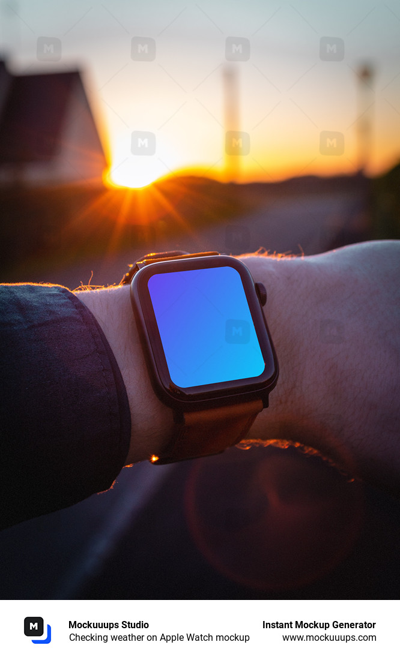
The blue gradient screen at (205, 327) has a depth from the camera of 154 mm.
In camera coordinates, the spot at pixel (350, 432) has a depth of 157 mm.
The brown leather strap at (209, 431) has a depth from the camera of 148 mm.
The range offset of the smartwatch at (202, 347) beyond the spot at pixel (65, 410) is 27 mm.
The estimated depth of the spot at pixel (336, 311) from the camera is 165 mm.
